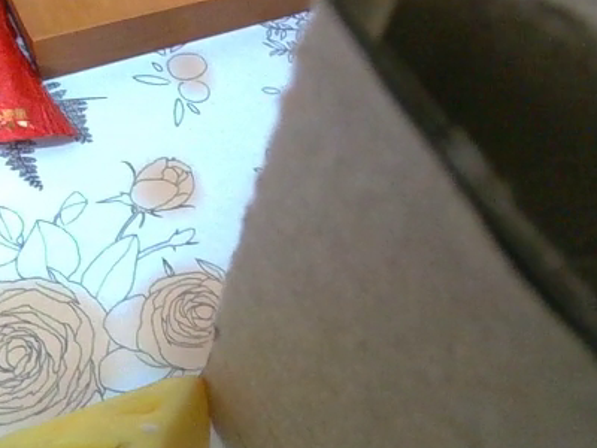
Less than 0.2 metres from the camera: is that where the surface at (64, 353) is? yes
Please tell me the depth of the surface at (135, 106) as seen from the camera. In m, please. roughly 0.177 metres
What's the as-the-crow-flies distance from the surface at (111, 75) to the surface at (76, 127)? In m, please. roughly 0.022 metres
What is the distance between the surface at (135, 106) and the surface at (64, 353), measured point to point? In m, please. roughly 0.075 metres
